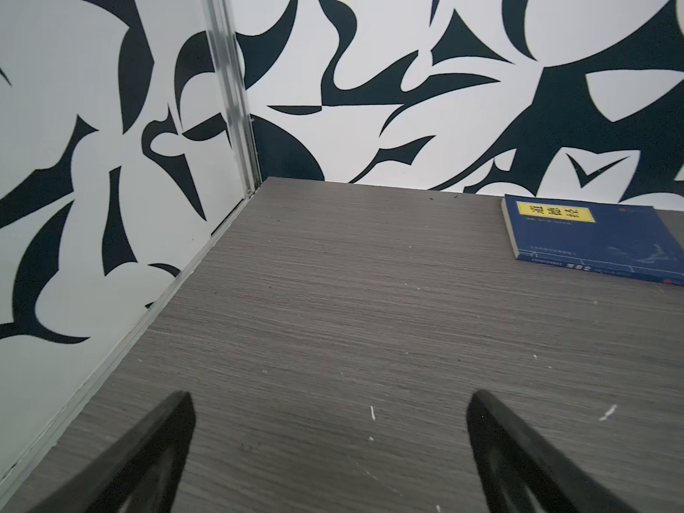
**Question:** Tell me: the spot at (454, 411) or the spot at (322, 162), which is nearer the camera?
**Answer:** The spot at (454, 411) and the spot at (322, 162) differ in depth, and the closer of them is the spot at (454, 411).

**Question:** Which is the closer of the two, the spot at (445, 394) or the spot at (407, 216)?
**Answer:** Measured from the camera, the closer of the spot at (445, 394) and the spot at (407, 216) is the spot at (445, 394).

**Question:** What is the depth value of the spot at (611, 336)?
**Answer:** From the lens, the spot at (611, 336) is about 298 millimetres away.

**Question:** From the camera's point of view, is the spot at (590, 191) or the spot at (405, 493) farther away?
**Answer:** Looking at the spot at (405, 493) and the spot at (590, 191), the one further back is the spot at (590, 191).

